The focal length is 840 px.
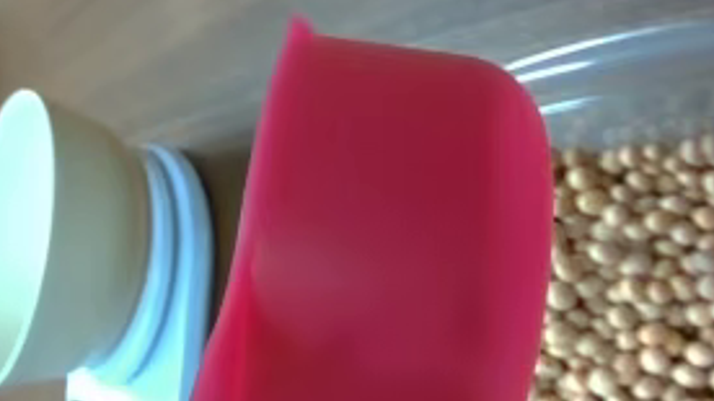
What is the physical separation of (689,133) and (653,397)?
61 millimetres

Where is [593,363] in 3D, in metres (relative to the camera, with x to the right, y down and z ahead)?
(0.054, 0.038, 0.216)

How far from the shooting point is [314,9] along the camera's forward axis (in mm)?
417

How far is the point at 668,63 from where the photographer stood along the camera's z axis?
186mm

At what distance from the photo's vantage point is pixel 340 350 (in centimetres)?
12.5

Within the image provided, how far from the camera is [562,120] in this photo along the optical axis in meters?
0.22

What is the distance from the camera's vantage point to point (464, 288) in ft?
0.42

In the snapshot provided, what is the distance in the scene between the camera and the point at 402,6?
36.5 cm

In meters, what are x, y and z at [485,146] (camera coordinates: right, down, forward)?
(0.019, -0.008, 0.135)

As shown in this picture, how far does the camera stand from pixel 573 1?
0.30 m

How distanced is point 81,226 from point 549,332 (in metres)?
0.24

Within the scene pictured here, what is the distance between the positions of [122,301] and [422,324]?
317 mm

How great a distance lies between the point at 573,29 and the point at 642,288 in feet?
0.37

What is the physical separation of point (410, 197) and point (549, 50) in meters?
0.19

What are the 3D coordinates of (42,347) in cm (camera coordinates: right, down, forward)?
(-15.3, 7.3, 39.1)

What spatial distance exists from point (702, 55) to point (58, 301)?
301 millimetres

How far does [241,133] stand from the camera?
453mm

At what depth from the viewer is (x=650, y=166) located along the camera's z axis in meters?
0.22
